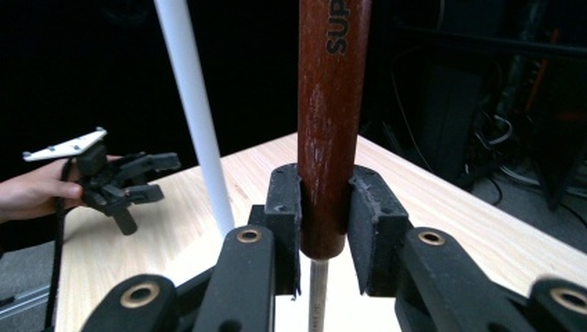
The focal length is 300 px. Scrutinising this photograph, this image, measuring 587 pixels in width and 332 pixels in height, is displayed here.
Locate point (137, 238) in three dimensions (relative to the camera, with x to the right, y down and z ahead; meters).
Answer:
(-0.244, 0.115, 0.472)

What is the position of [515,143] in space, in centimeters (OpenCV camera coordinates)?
(121.4, -12.3, 162.8)

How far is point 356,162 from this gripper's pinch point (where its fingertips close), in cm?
52.0

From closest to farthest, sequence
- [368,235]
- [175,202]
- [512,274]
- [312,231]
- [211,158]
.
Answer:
[368,235] → [312,231] → [211,158] → [512,274] → [175,202]

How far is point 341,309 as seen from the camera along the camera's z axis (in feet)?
1.148

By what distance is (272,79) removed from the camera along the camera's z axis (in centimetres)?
113.3

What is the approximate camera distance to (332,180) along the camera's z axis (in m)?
0.087

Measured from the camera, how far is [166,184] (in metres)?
0.592

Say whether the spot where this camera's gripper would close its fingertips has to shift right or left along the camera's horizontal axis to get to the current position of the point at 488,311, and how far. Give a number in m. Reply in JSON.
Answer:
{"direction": "right", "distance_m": 0.023}

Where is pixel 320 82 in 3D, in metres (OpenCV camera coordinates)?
(0.007, -0.021, 0.077)

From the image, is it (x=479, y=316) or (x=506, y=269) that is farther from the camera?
(x=506, y=269)

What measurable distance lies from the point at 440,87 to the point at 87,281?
4.777ft

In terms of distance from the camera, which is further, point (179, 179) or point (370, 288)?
point (179, 179)

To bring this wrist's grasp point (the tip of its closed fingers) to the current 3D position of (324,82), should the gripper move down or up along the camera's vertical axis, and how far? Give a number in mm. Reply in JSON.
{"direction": "up", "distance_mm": 28}

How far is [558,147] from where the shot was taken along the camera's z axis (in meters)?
1.373

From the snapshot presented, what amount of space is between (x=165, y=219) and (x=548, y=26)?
1.710 metres

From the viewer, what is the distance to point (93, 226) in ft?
1.658

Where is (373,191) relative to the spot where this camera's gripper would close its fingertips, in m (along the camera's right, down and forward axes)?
(0.013, 0.000, -0.031)

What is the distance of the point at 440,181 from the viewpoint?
21.32 inches

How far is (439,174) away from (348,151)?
5.337ft

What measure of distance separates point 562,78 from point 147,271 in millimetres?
1886

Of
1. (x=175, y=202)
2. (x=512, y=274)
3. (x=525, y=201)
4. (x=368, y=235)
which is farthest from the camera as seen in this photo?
(x=525, y=201)

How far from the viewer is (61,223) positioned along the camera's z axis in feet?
1.396

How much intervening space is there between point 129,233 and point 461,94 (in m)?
1.366

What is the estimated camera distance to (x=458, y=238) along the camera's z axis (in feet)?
1.399

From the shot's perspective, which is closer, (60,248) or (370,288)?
(370,288)

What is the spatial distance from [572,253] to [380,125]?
1.176m
